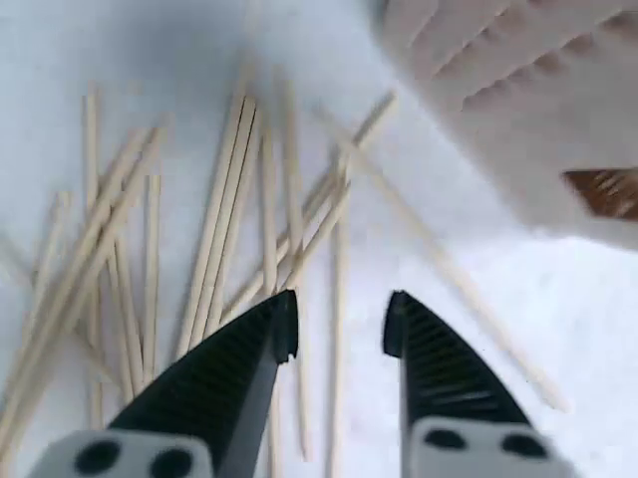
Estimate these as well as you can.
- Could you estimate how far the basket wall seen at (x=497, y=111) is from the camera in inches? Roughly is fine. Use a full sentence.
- The estimated depth of the basket wall seen at (x=497, y=111) from the camera is 6 inches.
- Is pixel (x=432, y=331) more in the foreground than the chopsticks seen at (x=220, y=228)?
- yes
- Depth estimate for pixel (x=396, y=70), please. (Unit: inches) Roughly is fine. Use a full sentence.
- The camera sees pixel (x=396, y=70) at a depth of 8 inches.
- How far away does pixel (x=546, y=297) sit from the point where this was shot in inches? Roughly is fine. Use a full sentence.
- The camera is separated from pixel (x=546, y=297) by 9 inches.
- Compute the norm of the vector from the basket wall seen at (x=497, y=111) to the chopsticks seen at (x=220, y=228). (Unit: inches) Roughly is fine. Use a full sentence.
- The chopsticks seen at (x=220, y=228) lies at a distance from the basket wall seen at (x=497, y=111) of about 5 inches.
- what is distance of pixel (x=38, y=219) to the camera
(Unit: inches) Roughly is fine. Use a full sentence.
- Pixel (x=38, y=219) lies at roughly 9 inches from the camera.
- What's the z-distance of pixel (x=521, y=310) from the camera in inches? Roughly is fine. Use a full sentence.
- Along the camera's viewing axis, pixel (x=521, y=310) is 9 inches out.
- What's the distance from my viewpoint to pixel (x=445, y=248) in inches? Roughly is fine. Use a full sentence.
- The distance from the camera to pixel (x=445, y=248) is 9 inches.
